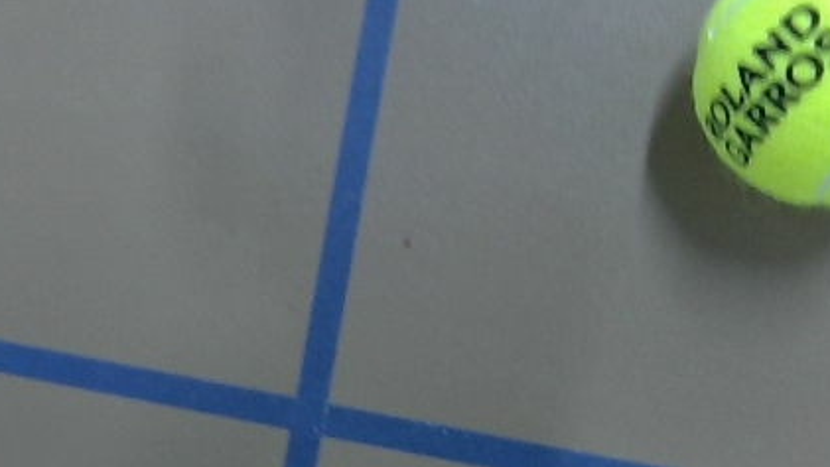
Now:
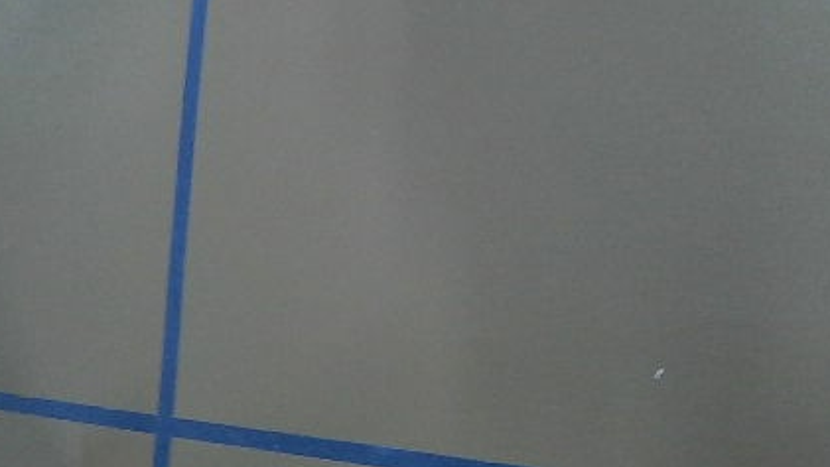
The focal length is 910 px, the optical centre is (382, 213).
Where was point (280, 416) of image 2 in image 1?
out of view
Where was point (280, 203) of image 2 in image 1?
out of view
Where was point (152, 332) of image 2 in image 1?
out of view
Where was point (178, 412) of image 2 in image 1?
out of view
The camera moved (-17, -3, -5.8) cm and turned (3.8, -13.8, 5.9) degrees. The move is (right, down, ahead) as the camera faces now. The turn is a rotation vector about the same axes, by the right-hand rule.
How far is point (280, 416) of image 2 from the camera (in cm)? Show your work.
In image 1: out of view, so can't triangulate
Estimated depth ~ 45.4 cm
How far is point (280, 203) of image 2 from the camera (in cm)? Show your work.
In image 1: out of view, so can't triangulate
Estimated depth ~ 47.0 cm
